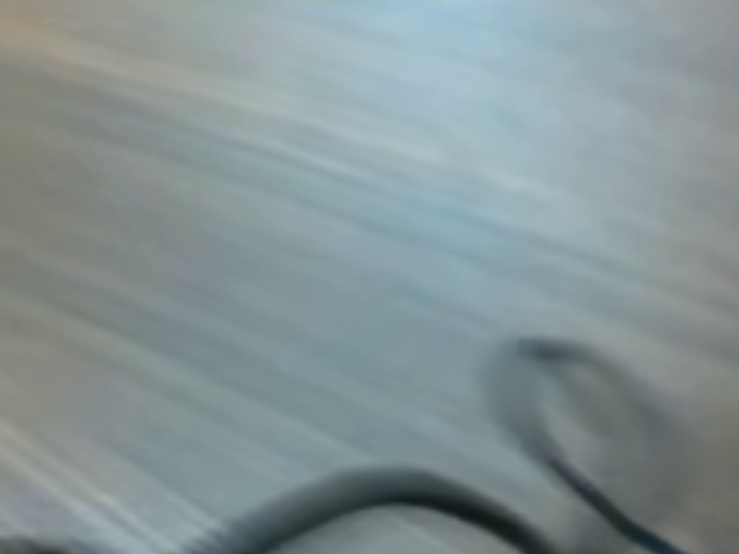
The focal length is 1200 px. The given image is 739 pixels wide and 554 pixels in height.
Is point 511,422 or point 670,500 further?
point 511,422

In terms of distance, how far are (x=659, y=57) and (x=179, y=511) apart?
21.2 centimetres

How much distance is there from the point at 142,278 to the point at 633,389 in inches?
7.06

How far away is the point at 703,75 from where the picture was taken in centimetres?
31.2

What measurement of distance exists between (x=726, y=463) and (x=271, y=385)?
142 millimetres

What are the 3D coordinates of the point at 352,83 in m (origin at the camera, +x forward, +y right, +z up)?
(0.372, -0.006, 0.061)

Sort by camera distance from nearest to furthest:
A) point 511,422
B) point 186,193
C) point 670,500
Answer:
point 670,500 → point 511,422 → point 186,193

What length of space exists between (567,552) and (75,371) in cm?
19.4

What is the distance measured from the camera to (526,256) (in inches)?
13.26

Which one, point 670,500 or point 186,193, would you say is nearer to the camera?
point 670,500

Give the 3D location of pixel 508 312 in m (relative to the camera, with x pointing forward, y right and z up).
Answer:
(0.340, 0.038, -0.009)

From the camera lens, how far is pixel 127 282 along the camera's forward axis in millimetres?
420

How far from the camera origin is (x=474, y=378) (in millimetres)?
344

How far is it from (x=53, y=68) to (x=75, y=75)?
1.4 centimetres

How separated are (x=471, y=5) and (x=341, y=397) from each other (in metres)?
0.12

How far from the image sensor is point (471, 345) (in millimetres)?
345

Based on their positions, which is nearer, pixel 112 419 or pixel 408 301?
pixel 408 301

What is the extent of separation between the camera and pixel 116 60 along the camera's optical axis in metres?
0.43

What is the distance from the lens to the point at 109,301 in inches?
16.76

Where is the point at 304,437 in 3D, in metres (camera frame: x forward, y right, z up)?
(0.376, -0.021, -0.049)

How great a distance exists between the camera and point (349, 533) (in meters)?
0.37

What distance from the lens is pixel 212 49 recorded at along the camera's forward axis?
40.4cm

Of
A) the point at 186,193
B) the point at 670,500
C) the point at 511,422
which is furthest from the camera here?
the point at 186,193
